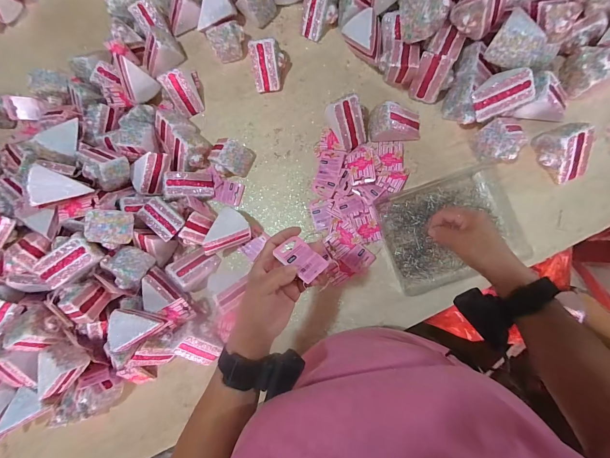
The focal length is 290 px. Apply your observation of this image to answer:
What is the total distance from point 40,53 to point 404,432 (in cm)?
121.6

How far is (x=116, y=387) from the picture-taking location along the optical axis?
1.865ft

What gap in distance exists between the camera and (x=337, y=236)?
545 millimetres

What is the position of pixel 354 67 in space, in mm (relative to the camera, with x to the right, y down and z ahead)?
(100, -329, 589)

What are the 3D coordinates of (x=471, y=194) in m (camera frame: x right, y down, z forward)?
(0.303, -0.063, 0.529)

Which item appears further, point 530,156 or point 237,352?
point 530,156

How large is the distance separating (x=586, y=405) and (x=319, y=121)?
1.798 feet

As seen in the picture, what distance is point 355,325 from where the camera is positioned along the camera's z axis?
0.54 meters

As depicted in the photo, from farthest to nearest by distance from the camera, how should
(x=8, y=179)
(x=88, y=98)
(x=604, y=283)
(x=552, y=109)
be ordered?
(x=604, y=283) > (x=88, y=98) > (x=8, y=179) > (x=552, y=109)

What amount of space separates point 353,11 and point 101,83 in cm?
54.3

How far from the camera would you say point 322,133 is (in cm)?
57.0

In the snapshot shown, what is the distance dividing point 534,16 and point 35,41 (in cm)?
118.5

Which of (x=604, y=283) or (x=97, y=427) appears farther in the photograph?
(x=604, y=283)

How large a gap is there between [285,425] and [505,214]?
49.0 centimetres

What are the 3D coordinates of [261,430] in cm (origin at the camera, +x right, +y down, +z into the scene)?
(-3.9, 18.2, 26.2)

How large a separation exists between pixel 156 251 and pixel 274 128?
1.122 ft

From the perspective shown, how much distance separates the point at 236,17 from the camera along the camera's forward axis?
625mm

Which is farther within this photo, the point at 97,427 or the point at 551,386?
the point at 97,427

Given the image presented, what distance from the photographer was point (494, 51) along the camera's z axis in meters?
0.46

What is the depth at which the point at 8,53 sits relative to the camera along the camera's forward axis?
2.535 ft

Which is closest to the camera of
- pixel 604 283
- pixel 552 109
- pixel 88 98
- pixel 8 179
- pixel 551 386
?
pixel 551 386

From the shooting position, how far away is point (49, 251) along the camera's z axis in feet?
1.61

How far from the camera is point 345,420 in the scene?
25.2 cm
